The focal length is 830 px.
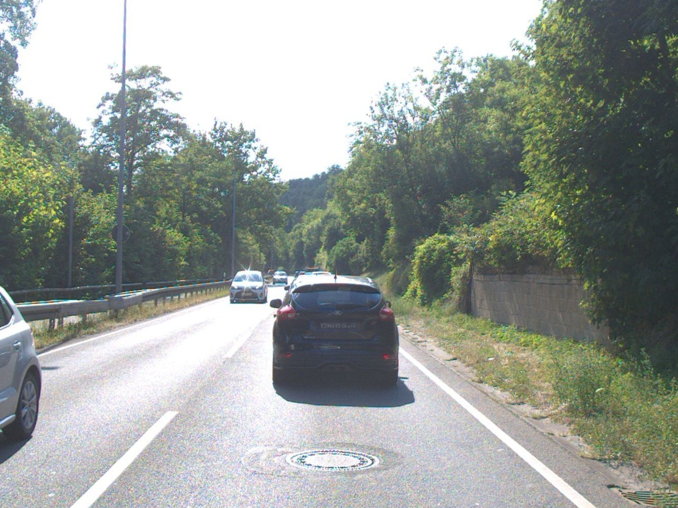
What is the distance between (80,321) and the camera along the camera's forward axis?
867 cm

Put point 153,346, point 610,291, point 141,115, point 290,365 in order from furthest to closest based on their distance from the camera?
point 141,115 > point 153,346 > point 610,291 > point 290,365

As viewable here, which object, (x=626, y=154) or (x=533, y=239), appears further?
(x=533, y=239)

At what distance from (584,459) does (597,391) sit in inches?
88.2

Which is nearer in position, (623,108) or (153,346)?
(623,108)

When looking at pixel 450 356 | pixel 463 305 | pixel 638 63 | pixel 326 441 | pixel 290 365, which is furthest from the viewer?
pixel 463 305

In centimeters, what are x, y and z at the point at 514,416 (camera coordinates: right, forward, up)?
(189, 898, -168)

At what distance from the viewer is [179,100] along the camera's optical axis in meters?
56.4

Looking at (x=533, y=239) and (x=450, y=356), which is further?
(x=533, y=239)

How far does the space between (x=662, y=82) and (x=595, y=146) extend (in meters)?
2.03

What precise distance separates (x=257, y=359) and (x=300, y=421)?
6263mm

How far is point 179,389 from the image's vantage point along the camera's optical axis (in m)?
11.0

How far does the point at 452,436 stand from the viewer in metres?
7.93

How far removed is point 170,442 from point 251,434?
31.7 inches

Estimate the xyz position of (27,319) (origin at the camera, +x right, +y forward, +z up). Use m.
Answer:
(-3.22, 8.59, -0.65)

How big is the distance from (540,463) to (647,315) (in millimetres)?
6482

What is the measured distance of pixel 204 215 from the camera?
76139 millimetres

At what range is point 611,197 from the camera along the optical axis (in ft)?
40.4

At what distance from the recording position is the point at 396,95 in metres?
52.4

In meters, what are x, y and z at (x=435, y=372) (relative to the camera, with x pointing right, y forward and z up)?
(1.50, 12.92, -1.76)

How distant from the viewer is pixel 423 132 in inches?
2000

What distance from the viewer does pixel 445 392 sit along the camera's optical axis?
426 inches

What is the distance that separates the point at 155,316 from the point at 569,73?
18710 mm
